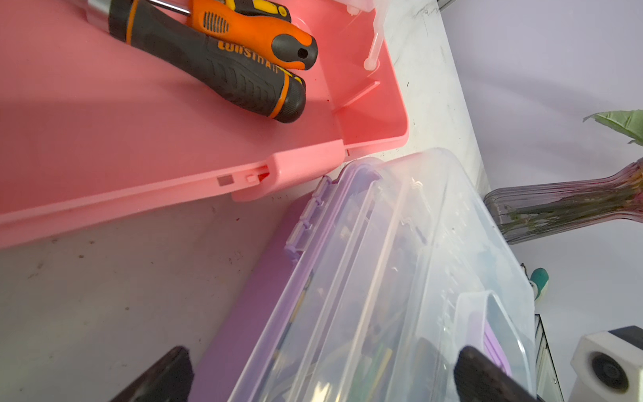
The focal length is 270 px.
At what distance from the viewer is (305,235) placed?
0.443 ft

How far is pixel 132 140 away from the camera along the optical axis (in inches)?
6.01

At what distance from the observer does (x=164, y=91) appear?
0.17 m

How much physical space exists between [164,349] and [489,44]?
73.4cm

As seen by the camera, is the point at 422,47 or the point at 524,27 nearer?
the point at 422,47

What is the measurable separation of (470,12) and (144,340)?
2.494ft

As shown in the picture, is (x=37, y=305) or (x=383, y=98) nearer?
(x=37, y=305)

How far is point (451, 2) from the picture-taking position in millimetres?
604

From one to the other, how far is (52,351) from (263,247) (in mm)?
111

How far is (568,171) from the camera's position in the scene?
533 millimetres

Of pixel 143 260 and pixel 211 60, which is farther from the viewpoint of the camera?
pixel 211 60

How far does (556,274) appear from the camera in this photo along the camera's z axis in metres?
0.58

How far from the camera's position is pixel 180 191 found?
0.334 feet

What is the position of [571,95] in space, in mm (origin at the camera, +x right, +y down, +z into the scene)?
(483, -190, 505)

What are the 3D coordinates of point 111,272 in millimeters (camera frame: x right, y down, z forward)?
(-106, 34, 136)

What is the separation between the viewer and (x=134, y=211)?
0.299 ft

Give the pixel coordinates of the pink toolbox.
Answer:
(159, 161)

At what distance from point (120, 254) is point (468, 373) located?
165 millimetres
